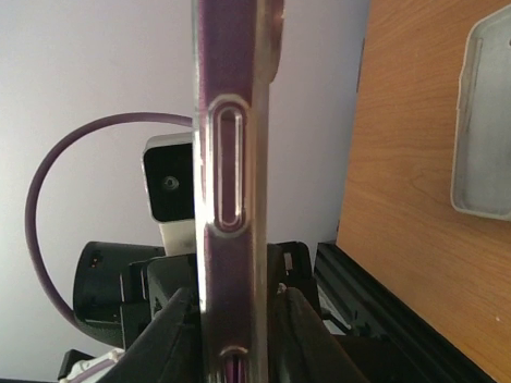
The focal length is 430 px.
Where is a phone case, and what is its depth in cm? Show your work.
Location: (501, 79)
Opposite edges: (488, 217), (509, 5)
Size in pixels = sqrt((509 - 488)**2 + (217 - 5)**2) = 213 px
Actual size ~ 15.3 cm
Depth = focal length * actual size / size in pixels = 430 * 15.3 / 213 = 30.9 cm
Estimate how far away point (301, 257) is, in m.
0.229
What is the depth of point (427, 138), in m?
0.406
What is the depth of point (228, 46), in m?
0.057
